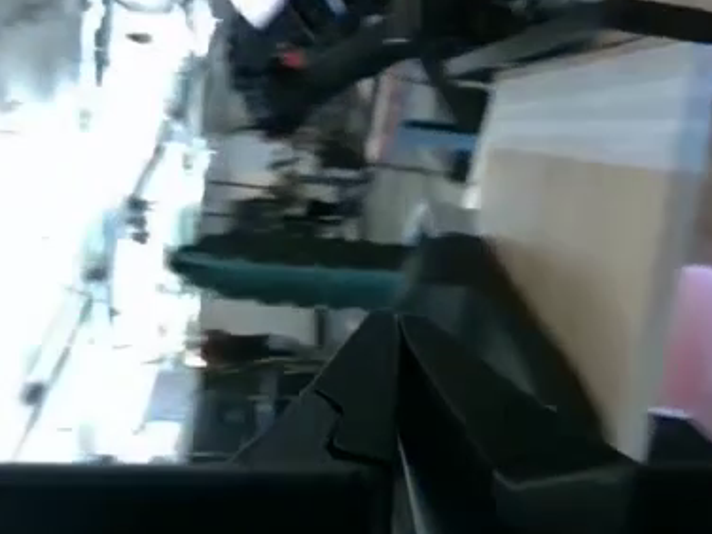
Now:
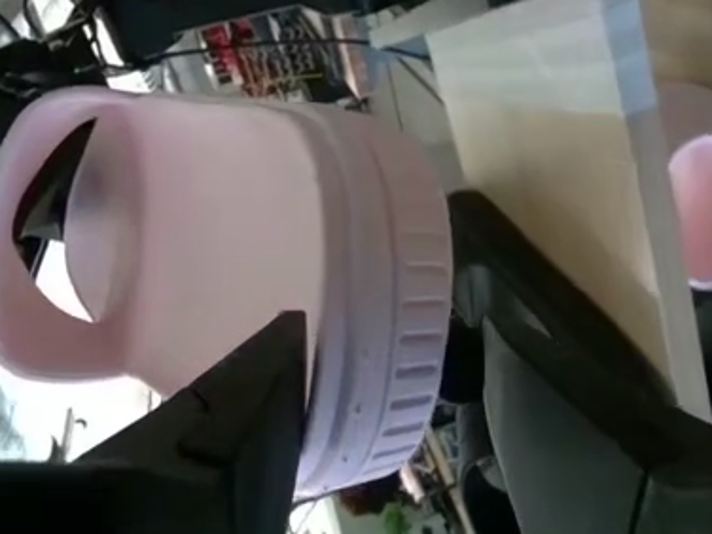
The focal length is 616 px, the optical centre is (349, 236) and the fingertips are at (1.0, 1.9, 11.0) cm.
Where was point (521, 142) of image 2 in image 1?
[554, 194]
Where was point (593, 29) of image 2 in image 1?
[675, 89]
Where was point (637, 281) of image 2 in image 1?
[620, 323]
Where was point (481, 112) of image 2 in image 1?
[522, 162]
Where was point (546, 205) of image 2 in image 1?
[552, 255]
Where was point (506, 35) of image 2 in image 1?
[583, 88]
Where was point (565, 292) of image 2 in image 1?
[537, 334]
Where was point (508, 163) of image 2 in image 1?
[529, 222]
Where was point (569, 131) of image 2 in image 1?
[607, 183]
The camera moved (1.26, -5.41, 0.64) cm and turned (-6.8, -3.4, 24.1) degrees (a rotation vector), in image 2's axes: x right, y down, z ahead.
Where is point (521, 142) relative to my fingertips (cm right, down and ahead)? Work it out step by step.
In image 1: (554, 194)
Lens distortion: small
With the camera's turn undone = (554, 194) rotated by (6.8, 3.4, -24.1) degrees = (547, 28)
Parallax in y = 28 − 142 = -114 px
Pixels from centre = 28 − 236 = -208 px
Depth = (focal length × move down − pixels from centre × move ahead) / parallax = (616 × (-5.41) − (-208) × 0.64) / (-114) = (-3332.56 − (-133.12)) / (-114) = -3199.44 / (-114) = 28.1 cm
Right of the camera = (x − centre x) × depth / focal length = (521 − 349) × 28.1 / 616 = 7.8 cm
Down from the camera = (y − centre y) × depth / focal length = (142 − 236) × 28.1 / 616 = -4.3 cm
From the fingertips = (right, down, depth) − fingertips = (7.8, -4.3, 28.1) − (1.0, 1.9, 11.0) = (6.8, -6.2, 17.1) cm
Would the fingertips close on that exact spot? no
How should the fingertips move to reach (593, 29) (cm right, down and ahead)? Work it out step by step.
In image 1: (675, 89)
Lens distortion: small
With the camera's turn undone = (675, 89) rotated by (6.8, 3.4, -24.1) degrees = (627, -136)
Parallax in y = -136 − 29 = -165 px
Pixels from centre = -136 − 236 = -372 px
Depth = (focal length × move down − pixels from centre × move ahead) / parallax = (616 × (-5.41) − (-372) × 0.64) / (-165) = (-3332.56 − (-238.08)) / (-165) = -3094.48 / (-165) = 18.8 cm
Right of the camera = (x − centre x) × depth / focal length = (593 − 349) × 18.8 / 616 = 7.4 cm
Down from the camera = (y − centre y) × depth / focal length = (29 − 236) × 18.8 / 616 = -6.3 cm
From the fingertips = (right, down, depth) − fingertips = (7.4, -6.3, 18.8) − (1.0, 1.9, 11.0) = (6.4, -8.2, 7.8) cm
Would the fingertips close on that exact spot? no
